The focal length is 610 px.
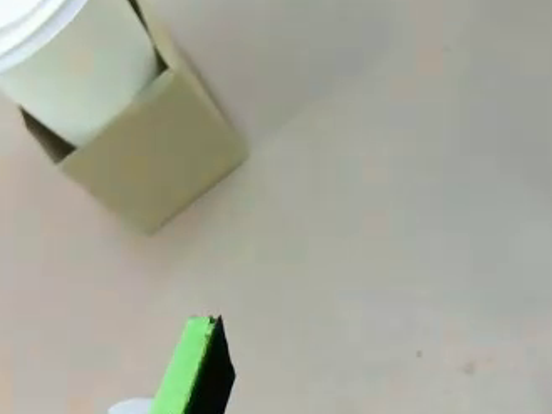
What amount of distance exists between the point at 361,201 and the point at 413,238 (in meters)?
0.038

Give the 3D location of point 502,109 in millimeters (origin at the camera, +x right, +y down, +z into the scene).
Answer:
(128, -55, 326)

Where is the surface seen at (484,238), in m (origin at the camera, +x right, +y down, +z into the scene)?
(0.106, 0.017, 0.299)

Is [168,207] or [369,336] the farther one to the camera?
[168,207]

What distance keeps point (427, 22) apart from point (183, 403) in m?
0.322

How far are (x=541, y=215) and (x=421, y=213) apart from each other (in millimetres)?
63

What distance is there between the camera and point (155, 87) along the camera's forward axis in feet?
0.995

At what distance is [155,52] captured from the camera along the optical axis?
308 millimetres

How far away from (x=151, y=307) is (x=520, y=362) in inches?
8.24

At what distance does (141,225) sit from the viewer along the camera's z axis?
36.6 centimetres

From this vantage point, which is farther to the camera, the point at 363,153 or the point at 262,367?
the point at 363,153

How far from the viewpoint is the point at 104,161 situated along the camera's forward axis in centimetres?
31.8

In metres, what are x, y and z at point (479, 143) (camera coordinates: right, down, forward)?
(0.111, -0.035, 0.322)

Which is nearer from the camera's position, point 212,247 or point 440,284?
point 440,284

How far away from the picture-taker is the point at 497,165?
1.028ft

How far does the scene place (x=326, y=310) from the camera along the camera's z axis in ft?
1.036

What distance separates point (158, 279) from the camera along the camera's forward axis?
14.29 inches

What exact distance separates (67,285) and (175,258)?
8.4cm

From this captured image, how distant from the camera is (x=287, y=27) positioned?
412mm

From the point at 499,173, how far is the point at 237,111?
173 millimetres

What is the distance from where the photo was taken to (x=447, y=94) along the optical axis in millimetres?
343

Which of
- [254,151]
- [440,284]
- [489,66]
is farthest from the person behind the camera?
[254,151]

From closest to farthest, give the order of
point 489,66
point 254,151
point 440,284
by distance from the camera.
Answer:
1. point 440,284
2. point 489,66
3. point 254,151
